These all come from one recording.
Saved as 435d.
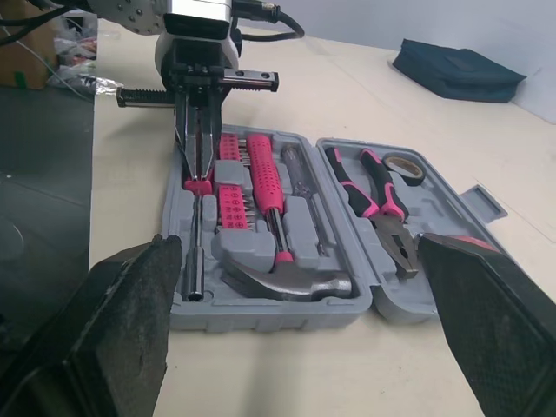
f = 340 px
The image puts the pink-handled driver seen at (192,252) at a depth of 211 millimetres.
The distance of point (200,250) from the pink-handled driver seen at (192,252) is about 4 millimetres.
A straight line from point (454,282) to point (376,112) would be 462 millimetres long.
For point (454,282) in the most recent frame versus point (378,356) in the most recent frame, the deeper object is point (378,356) in the most recent frame.
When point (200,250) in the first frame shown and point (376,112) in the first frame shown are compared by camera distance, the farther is point (376,112) in the first frame shown.
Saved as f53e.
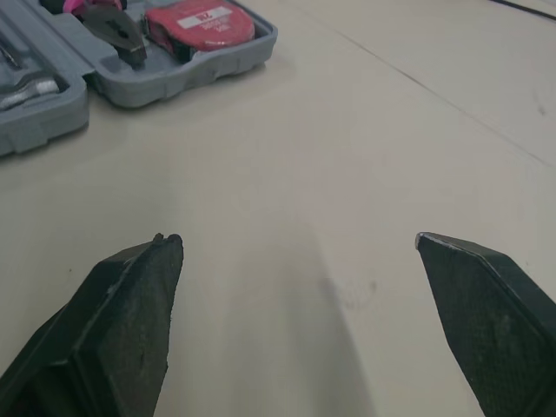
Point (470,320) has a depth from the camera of 75 millimetres.
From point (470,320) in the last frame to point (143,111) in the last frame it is 194 millimetres.
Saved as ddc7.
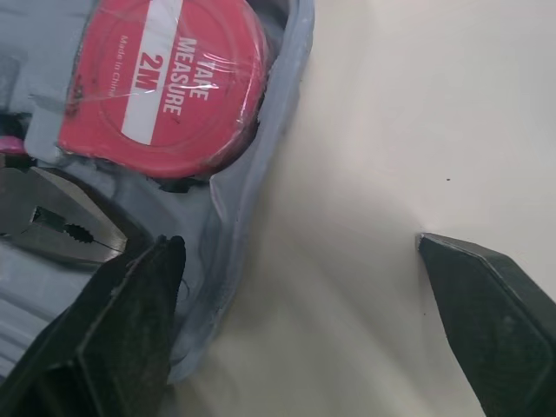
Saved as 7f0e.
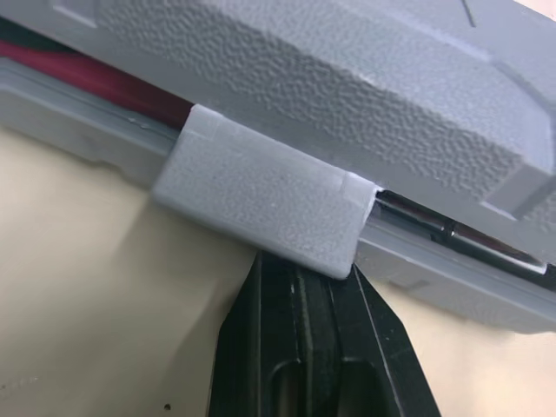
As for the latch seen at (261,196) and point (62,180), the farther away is point (62,180).
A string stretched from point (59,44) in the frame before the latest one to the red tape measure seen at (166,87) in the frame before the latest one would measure 41 millimetres.
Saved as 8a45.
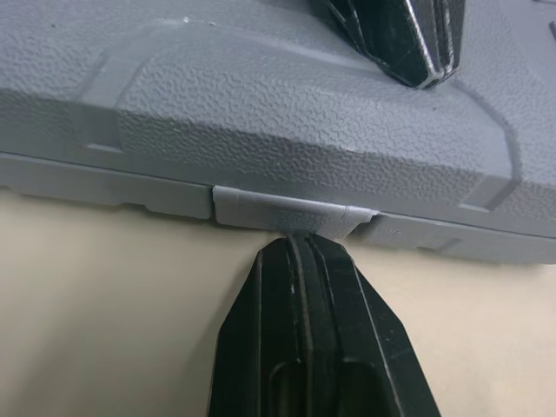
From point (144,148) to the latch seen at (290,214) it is 37 millimetres.
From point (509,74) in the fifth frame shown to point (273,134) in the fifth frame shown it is 78 millimetres.
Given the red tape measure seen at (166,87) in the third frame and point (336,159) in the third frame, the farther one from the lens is point (336,159) in the third frame.
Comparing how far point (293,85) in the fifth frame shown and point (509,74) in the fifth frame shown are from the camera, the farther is point (509,74) in the fifth frame shown.
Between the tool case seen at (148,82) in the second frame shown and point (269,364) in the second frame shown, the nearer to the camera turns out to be point (269,364) in the second frame shown.
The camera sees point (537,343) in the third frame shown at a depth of 56 millimetres.
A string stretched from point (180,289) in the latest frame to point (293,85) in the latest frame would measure 61 millimetres.
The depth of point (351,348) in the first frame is 204 millimetres.
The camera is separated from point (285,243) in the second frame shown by 162 millimetres.
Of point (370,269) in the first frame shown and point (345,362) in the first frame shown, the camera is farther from point (370,269) in the first frame shown.
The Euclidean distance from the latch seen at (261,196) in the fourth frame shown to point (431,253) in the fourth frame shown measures 46 millimetres.
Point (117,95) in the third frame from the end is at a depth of 91 millimetres.
